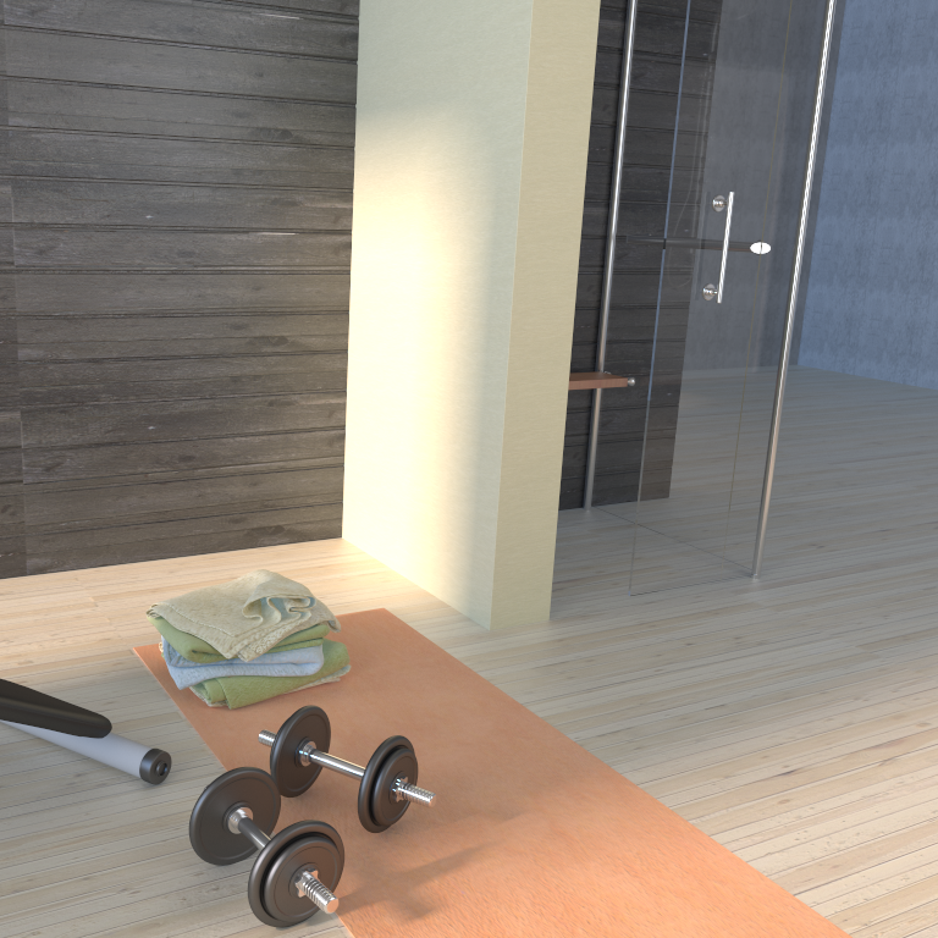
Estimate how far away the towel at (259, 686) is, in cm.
259.9
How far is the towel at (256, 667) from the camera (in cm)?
259.8
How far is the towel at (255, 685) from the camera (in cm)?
262.5
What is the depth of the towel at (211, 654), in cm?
260.6
